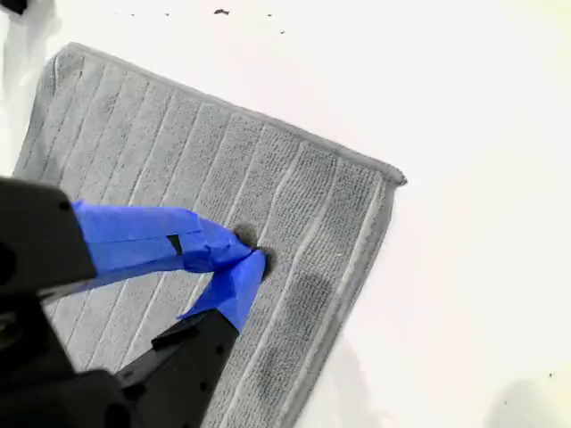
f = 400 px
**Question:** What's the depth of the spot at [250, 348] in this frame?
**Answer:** Somewhere near 18.5 centimetres.

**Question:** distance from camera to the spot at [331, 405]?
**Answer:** Approximately 17.1 centimetres.

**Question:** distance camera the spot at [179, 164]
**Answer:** Somewhere near 22.1 centimetres.

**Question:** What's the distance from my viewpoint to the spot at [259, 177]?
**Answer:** It's roughly 19.4 centimetres from the lens.

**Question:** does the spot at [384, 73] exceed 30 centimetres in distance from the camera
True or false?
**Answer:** False

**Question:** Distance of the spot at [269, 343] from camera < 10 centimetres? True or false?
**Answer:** False

